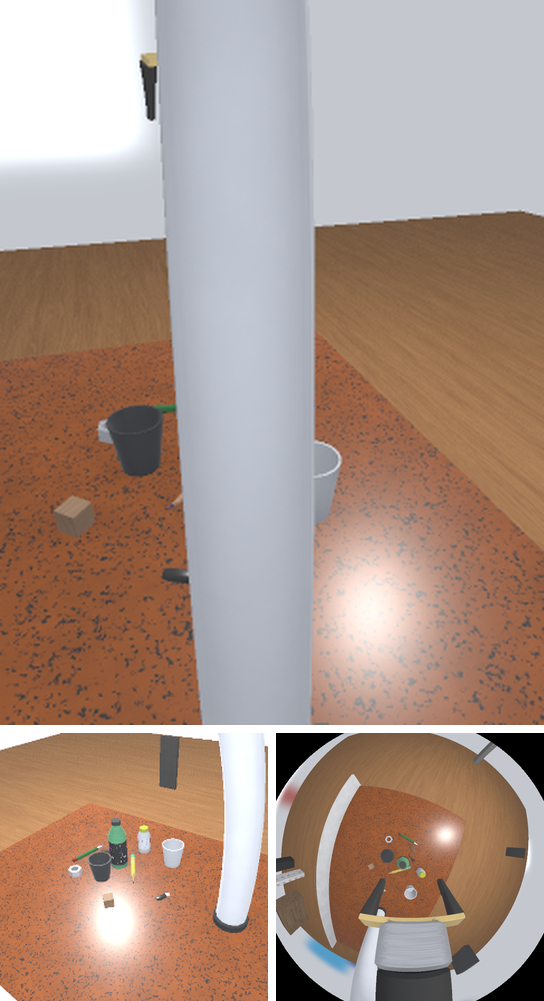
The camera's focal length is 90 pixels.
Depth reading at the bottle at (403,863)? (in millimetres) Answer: 386
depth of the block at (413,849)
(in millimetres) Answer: 532
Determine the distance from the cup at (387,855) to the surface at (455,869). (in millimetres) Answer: 1123
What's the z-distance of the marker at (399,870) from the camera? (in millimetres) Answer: 547
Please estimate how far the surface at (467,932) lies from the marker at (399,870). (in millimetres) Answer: 2460
